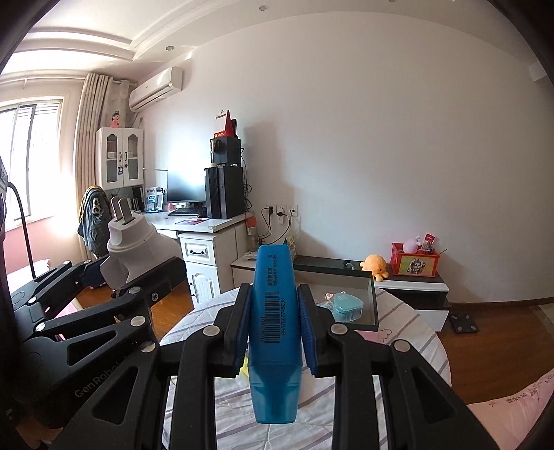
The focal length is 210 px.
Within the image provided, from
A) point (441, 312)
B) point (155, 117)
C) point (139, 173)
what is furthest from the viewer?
point (139, 173)

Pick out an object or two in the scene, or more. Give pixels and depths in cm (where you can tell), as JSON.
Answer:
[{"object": "blue highlighter", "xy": [275, 318], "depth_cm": 9.2}, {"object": "low cabinet", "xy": [412, 287], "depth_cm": 106.0}, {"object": "adapter", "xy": [133, 242], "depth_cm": 10.9}, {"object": "teal case", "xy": [348, 306], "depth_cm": 36.1}, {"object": "pink box", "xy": [346, 287]}]

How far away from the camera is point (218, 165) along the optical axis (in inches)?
54.35

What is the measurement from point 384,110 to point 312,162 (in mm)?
693

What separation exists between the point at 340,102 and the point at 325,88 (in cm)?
16.1

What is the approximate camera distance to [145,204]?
6.982ft

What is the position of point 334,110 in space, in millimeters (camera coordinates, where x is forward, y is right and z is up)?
(1307, 445, 917)

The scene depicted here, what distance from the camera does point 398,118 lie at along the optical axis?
3.786 feet

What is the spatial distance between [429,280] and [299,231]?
1025mm

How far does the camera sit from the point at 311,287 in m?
0.569

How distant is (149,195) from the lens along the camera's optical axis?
6.908ft

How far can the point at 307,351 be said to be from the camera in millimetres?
72

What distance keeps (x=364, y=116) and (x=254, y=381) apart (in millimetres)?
1625

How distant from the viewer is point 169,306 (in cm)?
163.8

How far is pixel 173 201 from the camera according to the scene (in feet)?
5.948

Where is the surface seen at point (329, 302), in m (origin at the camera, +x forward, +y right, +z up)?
(0.436, 0.122, -0.141)

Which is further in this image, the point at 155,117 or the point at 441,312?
the point at 155,117

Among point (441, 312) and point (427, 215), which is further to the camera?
point (427, 215)
